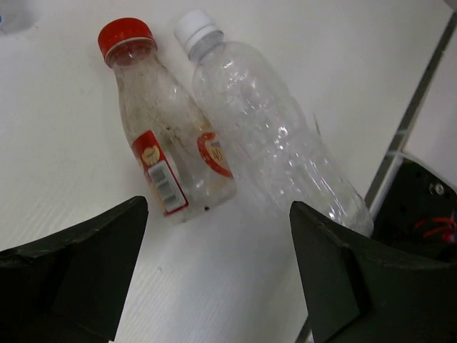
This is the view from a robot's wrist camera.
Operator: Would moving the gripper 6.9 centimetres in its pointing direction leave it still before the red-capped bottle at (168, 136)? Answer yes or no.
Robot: no
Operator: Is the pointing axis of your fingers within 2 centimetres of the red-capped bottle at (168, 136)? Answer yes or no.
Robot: no
